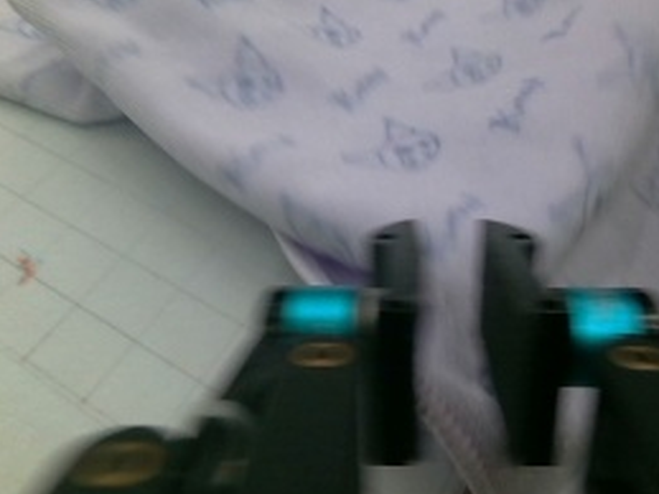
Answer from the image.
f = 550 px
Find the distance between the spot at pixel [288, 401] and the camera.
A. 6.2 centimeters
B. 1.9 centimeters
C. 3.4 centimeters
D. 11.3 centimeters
A
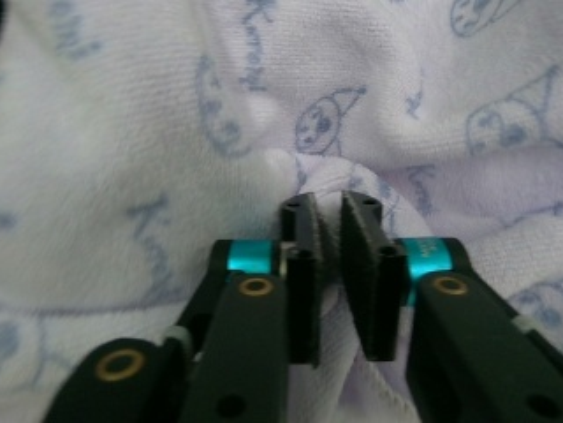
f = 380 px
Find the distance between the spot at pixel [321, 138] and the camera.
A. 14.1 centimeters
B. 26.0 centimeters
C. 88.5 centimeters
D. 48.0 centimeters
A
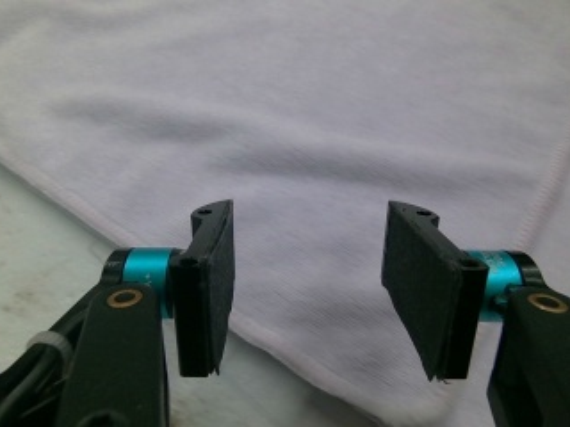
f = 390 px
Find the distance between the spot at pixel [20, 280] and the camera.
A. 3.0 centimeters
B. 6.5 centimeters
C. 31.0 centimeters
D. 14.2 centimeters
D
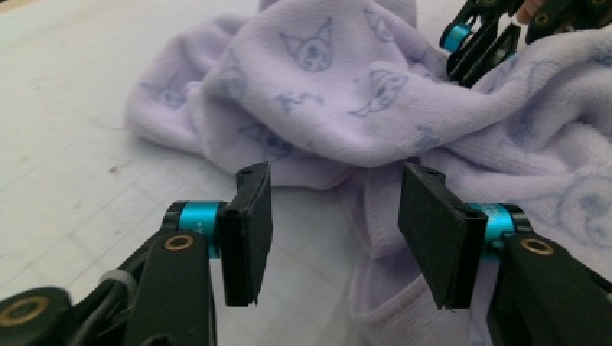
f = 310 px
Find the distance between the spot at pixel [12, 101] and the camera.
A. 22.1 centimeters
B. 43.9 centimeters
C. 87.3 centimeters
A
